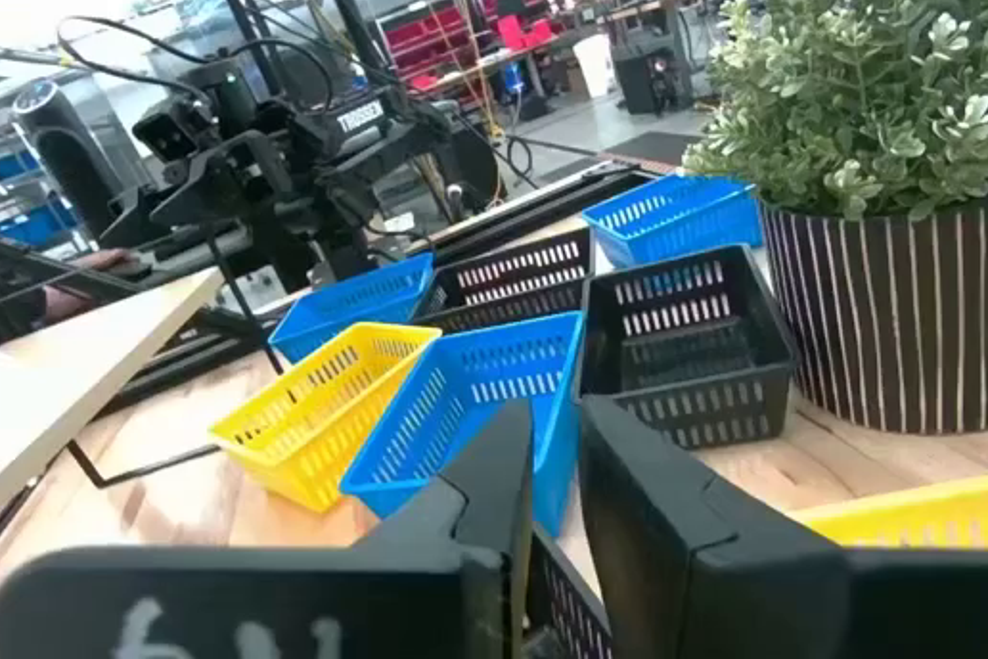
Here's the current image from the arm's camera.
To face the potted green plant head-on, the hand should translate 145 mm right and 43 mm up.
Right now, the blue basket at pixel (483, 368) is 349 mm from the gripper tips.
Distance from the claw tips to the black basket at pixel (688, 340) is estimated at 345 mm.
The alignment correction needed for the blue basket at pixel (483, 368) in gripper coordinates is 23 mm left and 139 mm down.
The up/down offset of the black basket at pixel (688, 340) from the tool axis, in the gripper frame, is 110 mm down.
